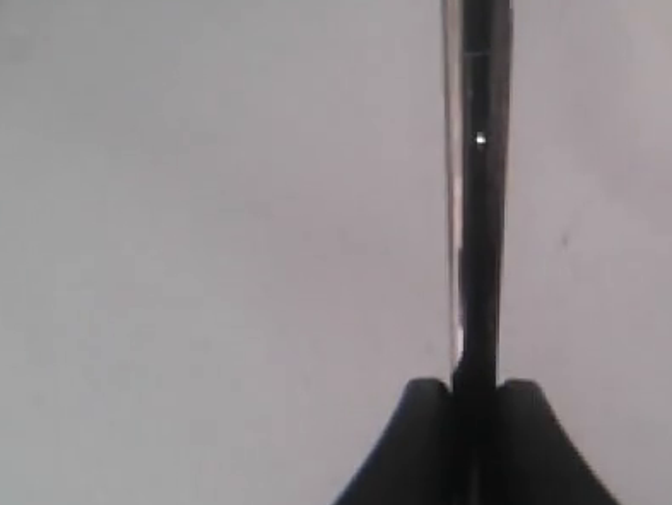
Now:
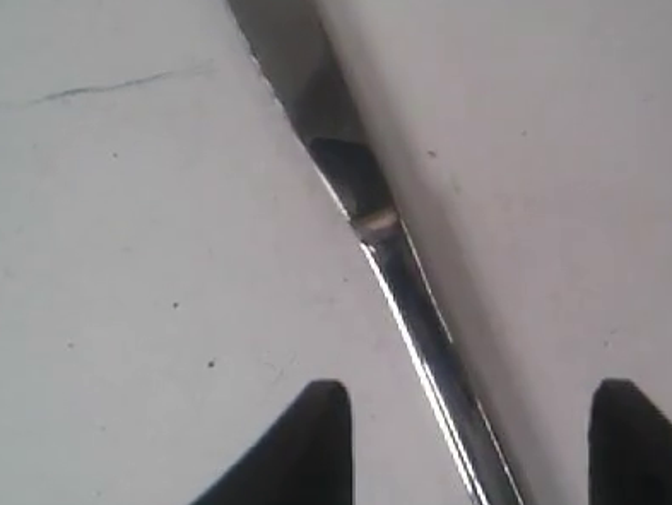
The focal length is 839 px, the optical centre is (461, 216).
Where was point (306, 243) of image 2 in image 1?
out of view
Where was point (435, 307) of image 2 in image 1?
out of view
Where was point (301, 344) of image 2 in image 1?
out of view
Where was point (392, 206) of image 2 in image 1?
out of view
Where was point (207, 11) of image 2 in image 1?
out of view
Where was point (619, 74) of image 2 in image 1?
[65, 381]
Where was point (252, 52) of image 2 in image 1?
out of view
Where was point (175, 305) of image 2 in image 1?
out of view
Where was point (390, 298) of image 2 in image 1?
out of view
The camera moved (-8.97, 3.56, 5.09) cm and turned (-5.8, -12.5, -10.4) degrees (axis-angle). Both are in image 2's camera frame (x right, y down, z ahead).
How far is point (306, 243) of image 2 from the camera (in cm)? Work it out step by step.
Same point in image 1: out of view, so can't triangulate
Depth ≈ 17.9 cm
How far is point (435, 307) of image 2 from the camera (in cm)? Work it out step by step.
Same point in image 1: out of view, so can't triangulate
Depth ≈ 18.2 cm
